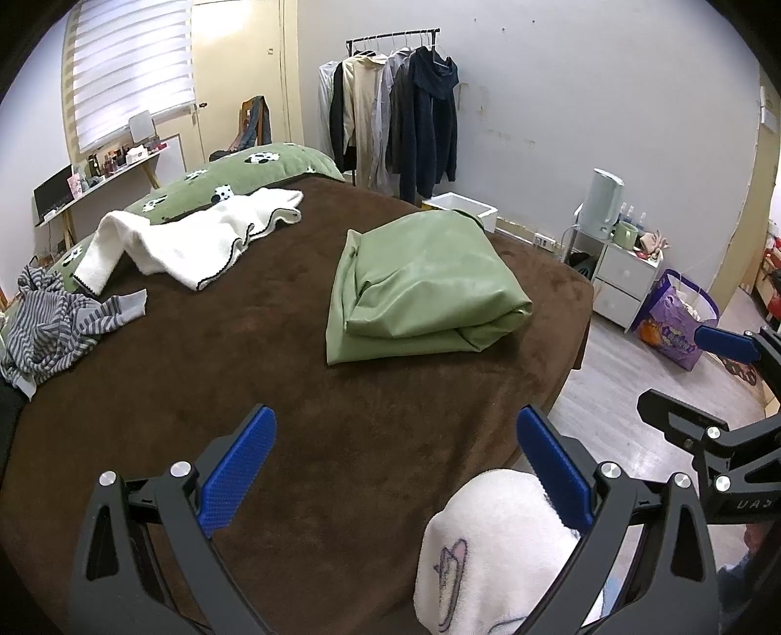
From the image, the width of the green quilt at (424,283) is estimated at 27.8 cm.
The image puts the black garment at (429,126) at a depth of 117.0 cm.
As the crow flies, the black garment at (429,126) to the green quilt at (424,283) is 115.5 cm.
The brown bedspread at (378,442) lies at roughly 31.8 cm from the camera.
